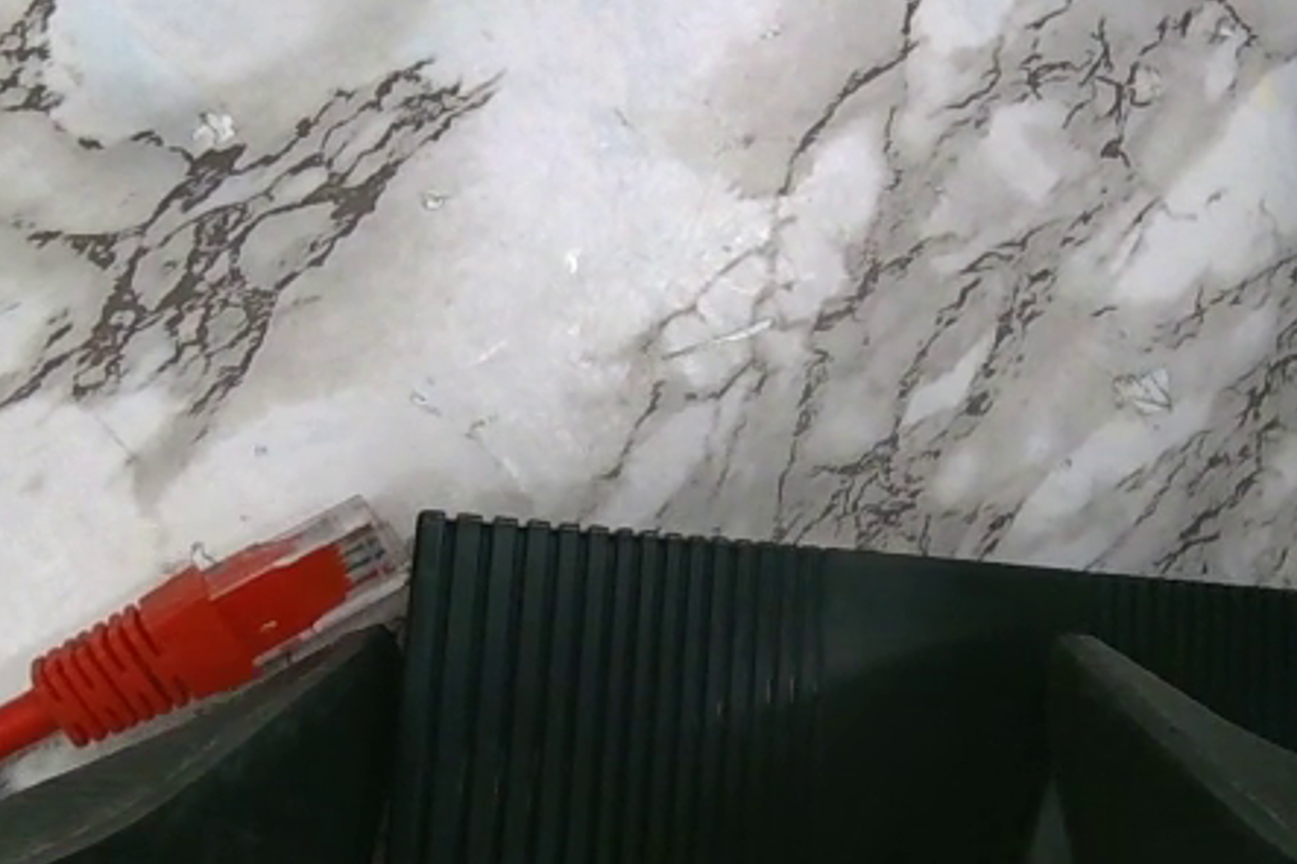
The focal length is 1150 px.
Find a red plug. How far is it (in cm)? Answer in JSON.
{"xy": [212, 628], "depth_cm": 13.5}
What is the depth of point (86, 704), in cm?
13.2
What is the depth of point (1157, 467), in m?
0.195
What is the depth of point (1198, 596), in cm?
16.0
